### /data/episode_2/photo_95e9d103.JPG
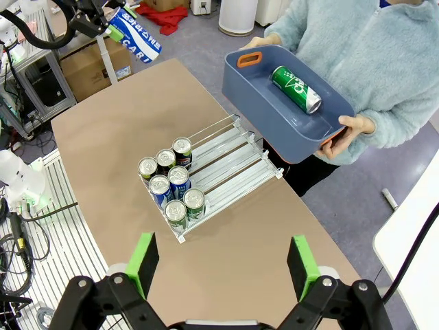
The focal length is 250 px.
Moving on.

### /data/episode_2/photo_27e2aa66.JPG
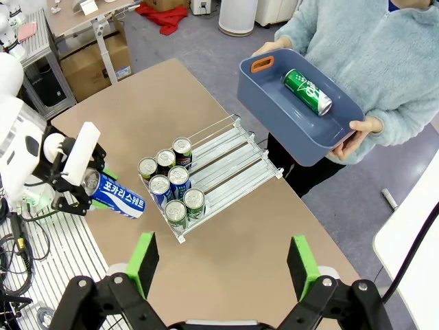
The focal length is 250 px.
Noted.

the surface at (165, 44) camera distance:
8 feet
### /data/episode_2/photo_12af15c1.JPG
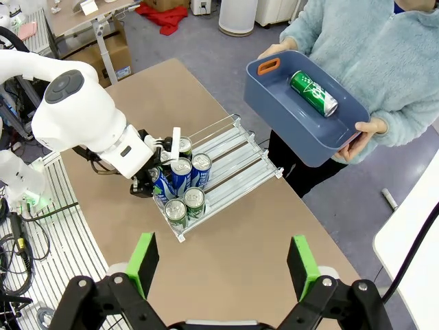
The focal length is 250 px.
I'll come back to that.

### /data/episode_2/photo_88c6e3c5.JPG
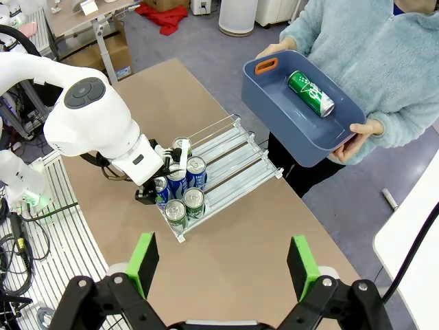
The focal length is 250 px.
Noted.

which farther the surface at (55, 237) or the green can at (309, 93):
the surface at (55, 237)
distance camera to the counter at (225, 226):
2 feet
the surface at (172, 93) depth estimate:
3 feet
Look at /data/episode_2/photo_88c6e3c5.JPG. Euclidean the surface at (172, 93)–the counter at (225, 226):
2 feet
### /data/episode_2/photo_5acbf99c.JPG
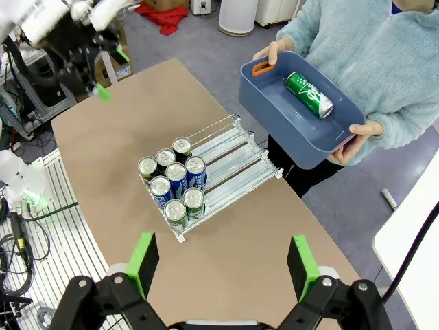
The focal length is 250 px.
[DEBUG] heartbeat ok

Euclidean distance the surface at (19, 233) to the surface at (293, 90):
4 feet
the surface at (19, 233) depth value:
2 feet
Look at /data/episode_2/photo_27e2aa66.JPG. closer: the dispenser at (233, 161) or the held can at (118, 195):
the held can
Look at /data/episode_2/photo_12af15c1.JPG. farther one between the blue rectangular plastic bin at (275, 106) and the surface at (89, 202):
the surface at (89, 202)
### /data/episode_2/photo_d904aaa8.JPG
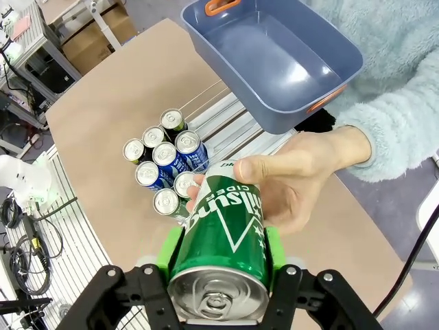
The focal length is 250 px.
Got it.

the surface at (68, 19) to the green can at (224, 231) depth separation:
5 feet
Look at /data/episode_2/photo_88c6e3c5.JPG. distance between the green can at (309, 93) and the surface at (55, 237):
3 feet
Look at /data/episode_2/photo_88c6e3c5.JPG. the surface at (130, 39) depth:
8 feet
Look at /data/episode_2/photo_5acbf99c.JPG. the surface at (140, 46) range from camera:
7 feet
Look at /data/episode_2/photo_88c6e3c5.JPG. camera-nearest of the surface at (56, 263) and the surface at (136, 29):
the surface at (56, 263)
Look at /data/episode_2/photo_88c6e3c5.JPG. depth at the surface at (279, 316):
2 feet
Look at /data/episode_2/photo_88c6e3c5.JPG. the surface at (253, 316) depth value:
2 feet
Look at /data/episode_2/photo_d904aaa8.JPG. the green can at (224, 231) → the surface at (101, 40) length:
7 feet
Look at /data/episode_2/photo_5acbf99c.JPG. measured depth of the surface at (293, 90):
2 feet
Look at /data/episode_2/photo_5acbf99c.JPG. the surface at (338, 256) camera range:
2 feet
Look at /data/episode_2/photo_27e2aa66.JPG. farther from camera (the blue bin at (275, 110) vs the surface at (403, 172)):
the surface at (403, 172)
